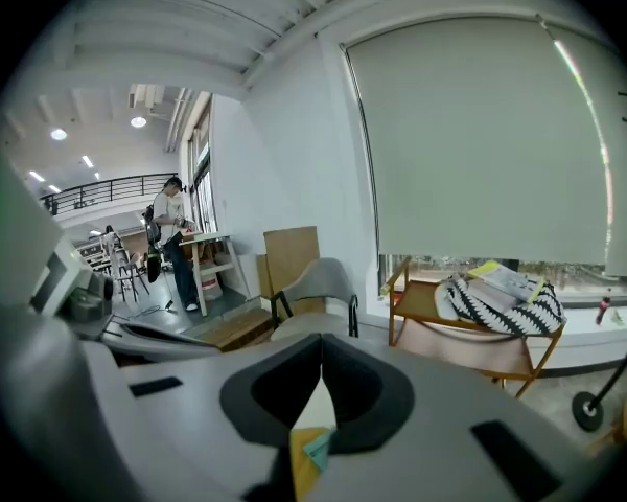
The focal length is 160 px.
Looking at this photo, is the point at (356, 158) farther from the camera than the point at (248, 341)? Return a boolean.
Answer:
false
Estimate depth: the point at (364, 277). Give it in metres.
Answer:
0.96 m
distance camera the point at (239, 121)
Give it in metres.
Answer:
1.51 m
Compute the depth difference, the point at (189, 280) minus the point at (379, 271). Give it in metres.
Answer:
0.38 m
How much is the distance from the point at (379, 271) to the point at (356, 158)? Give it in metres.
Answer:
0.81 m
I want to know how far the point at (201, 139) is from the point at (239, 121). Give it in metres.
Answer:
3.40 m
